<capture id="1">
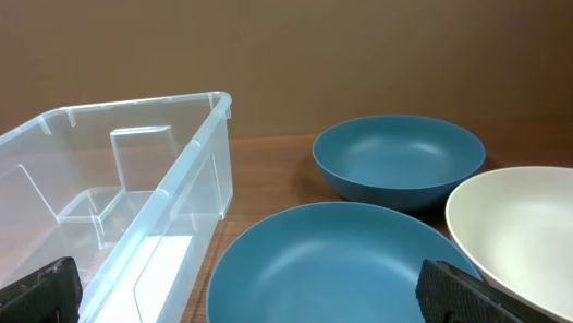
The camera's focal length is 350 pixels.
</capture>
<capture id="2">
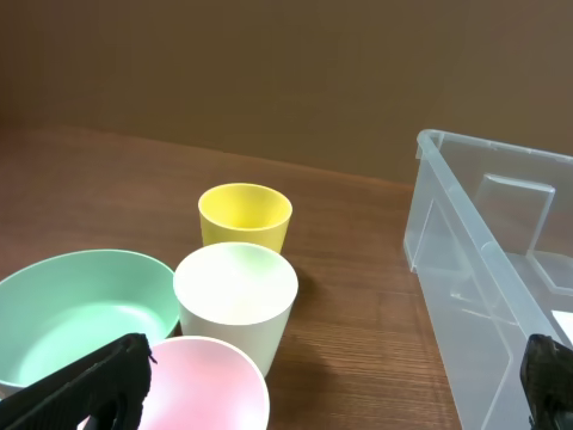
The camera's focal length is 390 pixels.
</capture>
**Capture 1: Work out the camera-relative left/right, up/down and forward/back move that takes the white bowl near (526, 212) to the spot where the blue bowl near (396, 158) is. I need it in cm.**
7.6 cm left, 4.9 cm up and 14.5 cm forward.

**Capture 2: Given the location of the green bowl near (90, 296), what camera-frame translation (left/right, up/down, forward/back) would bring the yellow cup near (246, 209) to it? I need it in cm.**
10.7 cm left, 6.9 cm down and 6.1 cm back.

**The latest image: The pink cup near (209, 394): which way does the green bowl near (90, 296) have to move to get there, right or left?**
Right.

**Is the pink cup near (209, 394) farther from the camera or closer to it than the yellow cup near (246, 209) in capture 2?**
Closer.

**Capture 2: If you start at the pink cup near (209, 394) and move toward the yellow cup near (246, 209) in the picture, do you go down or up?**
Up.

